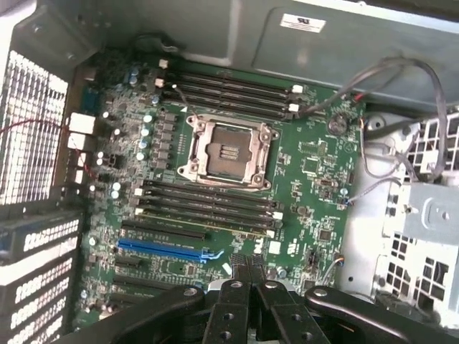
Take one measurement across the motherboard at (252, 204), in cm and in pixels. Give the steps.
Real size ≈ 28.7 cm
Endpoints: (88, 188), (346, 214)
Size in pixels = sqrt((346 - 88)^2 + (214 - 188)^2) = 259 px
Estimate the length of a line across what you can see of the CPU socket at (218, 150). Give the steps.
Real size ≈ 8.5 cm
Endpoints: (190, 146), (266, 158)
Size in pixels = sqrt((266 - 190)^2 + (158 - 146)^2) = 77 px
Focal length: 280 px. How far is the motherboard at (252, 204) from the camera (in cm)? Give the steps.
Distance from the camera = focal length * real size / size in pixels = 280 * 28.7 / 259 = 31.0 cm
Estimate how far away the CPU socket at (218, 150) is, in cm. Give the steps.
Distance from the camera = focal length * real size / size in pixels = 280 * 8.5 / 77 = 30.9 cm
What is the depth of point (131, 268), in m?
0.312
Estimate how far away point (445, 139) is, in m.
0.243
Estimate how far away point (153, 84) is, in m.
0.310
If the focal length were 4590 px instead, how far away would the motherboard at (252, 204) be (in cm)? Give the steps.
Distance from the camera = focal length * real size / size in pixels = 4590 * 28.7 / 259 = 508.6 cm
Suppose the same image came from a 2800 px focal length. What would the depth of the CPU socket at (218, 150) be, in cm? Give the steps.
Distance from the camera = focal length * real size / size in pixels = 2800 * 8.5 / 77 = 309.1 cm
